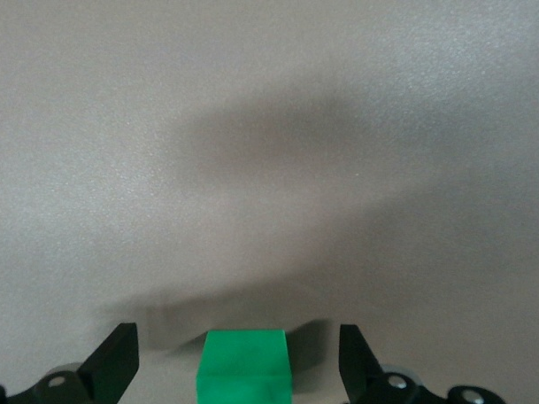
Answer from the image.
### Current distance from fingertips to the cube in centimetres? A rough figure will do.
~4 cm.

